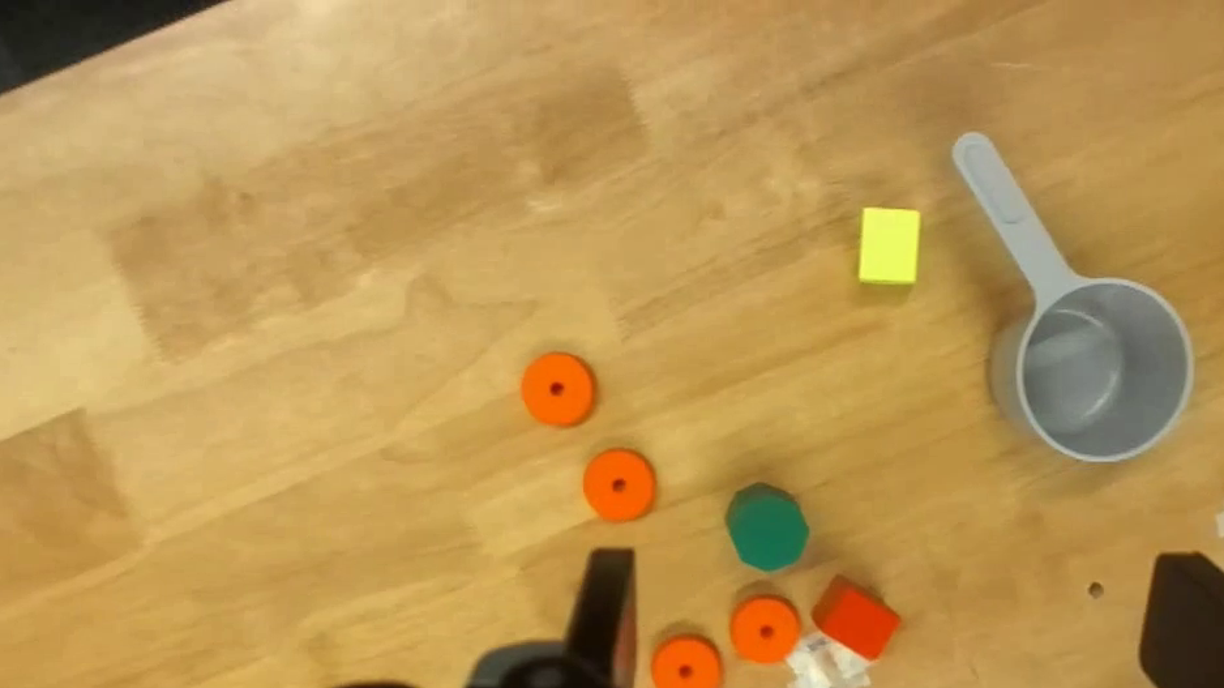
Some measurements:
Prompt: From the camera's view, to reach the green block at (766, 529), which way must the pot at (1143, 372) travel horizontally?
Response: Left

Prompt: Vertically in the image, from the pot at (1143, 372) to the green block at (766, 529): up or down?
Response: Down

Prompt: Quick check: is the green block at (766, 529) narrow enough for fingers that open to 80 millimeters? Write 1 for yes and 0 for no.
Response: 1

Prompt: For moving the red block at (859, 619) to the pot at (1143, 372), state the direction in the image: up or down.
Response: Up

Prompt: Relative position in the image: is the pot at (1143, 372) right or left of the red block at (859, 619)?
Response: Right

